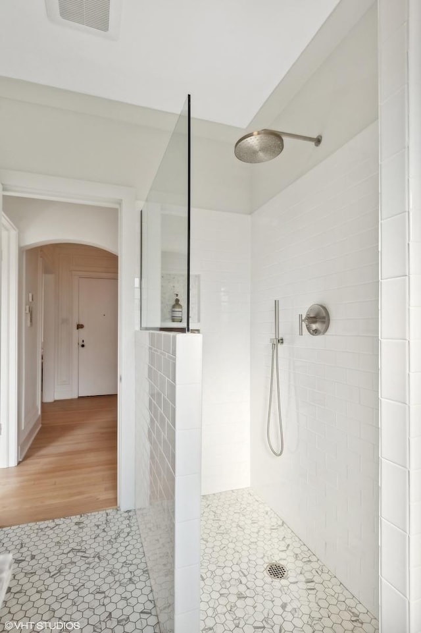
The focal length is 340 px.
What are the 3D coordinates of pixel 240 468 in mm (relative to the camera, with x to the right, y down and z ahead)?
(224, 1136, 2537)

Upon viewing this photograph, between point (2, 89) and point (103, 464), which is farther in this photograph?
point (103, 464)

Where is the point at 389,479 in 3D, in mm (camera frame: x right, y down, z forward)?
(434, 396, 824)

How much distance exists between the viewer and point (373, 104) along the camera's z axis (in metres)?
1.44

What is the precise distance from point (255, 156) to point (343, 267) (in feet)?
2.47

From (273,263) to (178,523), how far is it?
1.63m

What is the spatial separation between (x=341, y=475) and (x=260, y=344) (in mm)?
1023

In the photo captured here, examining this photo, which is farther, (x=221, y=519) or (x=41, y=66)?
(x=221, y=519)

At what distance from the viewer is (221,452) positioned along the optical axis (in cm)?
248

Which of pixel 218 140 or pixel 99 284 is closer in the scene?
pixel 218 140

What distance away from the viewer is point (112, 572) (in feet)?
5.52

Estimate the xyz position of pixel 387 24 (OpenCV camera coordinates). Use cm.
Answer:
(44, -73, 85)

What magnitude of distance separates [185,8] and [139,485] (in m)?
2.41

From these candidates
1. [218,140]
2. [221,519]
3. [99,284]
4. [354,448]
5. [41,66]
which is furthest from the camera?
[99,284]

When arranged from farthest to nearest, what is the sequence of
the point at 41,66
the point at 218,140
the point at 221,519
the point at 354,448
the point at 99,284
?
the point at 99,284 > the point at 218,140 > the point at 221,519 > the point at 41,66 > the point at 354,448

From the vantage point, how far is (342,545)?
1.59 metres

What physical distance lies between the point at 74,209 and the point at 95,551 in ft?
8.33

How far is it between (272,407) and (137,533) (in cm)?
110

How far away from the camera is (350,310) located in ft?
5.12

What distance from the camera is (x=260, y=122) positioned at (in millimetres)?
2297

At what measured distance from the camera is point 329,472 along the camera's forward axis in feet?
5.52

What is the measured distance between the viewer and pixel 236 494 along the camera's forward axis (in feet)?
8.05

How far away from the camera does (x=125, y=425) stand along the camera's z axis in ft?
7.36
